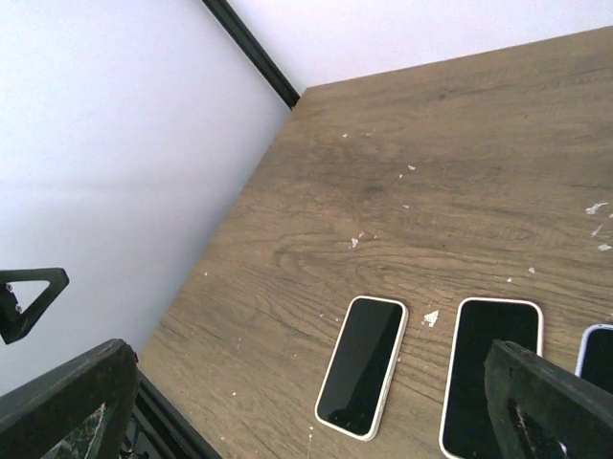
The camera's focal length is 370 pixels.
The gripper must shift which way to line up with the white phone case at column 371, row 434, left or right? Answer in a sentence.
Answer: Measured against the claw, the white phone case at column 371, row 434 lies right.
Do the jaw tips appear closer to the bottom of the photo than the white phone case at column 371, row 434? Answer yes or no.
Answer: No.
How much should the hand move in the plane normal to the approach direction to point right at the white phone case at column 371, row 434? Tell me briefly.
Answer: Move the gripper 6.3 cm right and 27.2 cm down.
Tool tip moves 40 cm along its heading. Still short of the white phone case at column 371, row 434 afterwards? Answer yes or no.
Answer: no
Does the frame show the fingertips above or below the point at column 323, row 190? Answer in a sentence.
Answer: In the frame, the fingertips are below the point at column 323, row 190.
